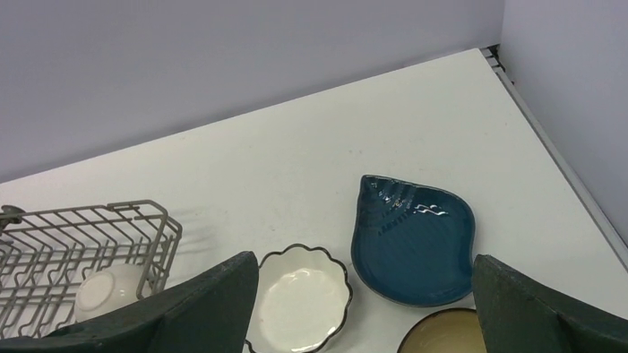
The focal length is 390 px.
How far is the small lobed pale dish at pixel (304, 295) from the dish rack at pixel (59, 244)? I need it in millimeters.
434 millimeters
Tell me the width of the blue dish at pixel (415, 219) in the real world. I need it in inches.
5.8 inches
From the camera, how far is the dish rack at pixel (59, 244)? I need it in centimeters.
61.1 centimeters
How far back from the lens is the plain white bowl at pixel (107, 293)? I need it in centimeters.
48.5 centimeters
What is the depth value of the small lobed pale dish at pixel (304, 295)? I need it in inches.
19.2 inches
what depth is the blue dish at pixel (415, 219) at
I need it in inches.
20.0 inches
